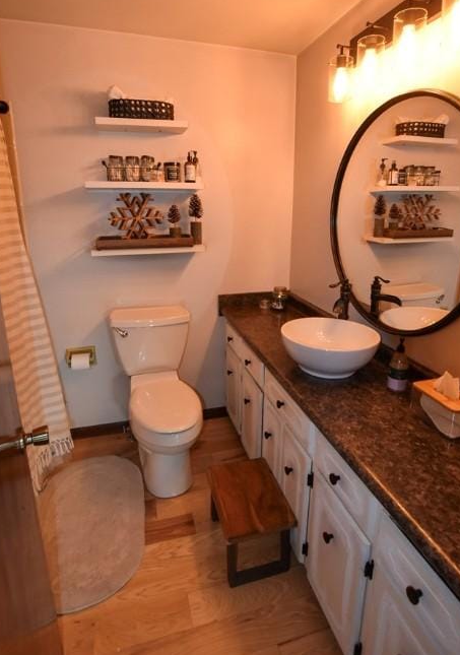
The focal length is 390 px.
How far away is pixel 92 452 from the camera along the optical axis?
8.16 ft

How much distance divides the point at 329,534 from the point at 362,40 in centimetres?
188

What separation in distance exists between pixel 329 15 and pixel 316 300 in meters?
1.41

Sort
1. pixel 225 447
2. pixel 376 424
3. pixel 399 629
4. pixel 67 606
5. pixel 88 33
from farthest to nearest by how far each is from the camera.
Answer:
pixel 225 447
pixel 88 33
pixel 67 606
pixel 376 424
pixel 399 629

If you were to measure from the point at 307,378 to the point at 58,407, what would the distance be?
55.0 inches

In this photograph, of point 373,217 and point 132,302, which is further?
point 132,302

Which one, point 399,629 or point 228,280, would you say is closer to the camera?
point 399,629

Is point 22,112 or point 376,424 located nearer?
point 376,424

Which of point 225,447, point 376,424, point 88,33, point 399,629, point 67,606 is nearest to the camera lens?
point 399,629

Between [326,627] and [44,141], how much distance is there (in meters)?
2.56

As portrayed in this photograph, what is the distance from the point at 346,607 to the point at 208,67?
2567 mm

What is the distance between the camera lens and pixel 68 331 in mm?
2389

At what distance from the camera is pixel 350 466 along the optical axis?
1130mm

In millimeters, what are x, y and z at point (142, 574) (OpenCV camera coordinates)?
(-366, 1037, 1716)

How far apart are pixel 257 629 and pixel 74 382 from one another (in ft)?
5.45

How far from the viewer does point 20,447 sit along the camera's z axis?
989 millimetres

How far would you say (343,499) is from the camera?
48.4 inches

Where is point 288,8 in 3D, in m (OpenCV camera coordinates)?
(0.27, -1.46, 1.72)

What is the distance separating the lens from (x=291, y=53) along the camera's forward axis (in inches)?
88.1

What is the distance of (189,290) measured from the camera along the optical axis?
8.22 ft

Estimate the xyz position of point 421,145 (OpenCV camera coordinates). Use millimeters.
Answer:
(714, -677, 1409)

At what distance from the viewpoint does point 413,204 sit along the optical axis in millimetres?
1479

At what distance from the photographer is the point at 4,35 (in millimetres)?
1888
